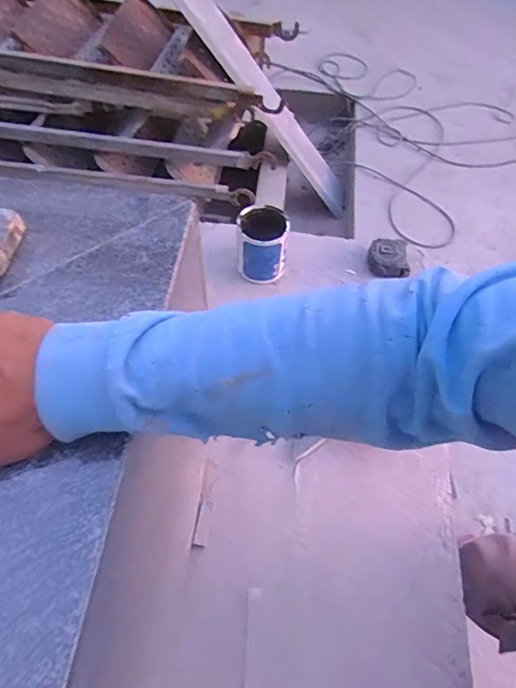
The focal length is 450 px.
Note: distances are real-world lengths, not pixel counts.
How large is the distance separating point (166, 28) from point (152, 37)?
9.0 cm

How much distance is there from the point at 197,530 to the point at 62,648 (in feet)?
1.493

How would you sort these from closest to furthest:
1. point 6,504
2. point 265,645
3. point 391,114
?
1. point 6,504
2. point 265,645
3. point 391,114

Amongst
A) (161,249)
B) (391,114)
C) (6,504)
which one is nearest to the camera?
(6,504)

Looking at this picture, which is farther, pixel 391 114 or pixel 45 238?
pixel 391 114

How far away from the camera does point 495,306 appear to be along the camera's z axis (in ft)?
0.782

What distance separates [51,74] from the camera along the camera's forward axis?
5.868ft

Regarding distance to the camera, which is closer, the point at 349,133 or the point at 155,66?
the point at 155,66

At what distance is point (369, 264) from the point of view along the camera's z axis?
3.152 ft

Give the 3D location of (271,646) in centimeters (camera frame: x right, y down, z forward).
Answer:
(1.8, 41.8, 62.6)

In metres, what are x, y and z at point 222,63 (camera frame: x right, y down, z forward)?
(-0.135, -1.064, 1.725)

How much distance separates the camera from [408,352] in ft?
0.844

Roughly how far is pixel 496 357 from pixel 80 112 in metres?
2.117

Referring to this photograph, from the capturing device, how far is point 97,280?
1.225 feet

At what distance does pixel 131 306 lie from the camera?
361 mm

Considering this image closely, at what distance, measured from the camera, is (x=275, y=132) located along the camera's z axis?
75.04 inches

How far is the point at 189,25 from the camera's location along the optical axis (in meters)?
1.656

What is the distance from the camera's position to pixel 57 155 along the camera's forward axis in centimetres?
195.6

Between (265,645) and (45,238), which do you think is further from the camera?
(265,645)

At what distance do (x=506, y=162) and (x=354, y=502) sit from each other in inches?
84.62

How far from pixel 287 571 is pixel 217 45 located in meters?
1.781

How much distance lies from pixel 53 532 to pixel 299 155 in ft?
6.673

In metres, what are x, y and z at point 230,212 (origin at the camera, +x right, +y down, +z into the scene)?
(-0.121, -0.584, 2.007)
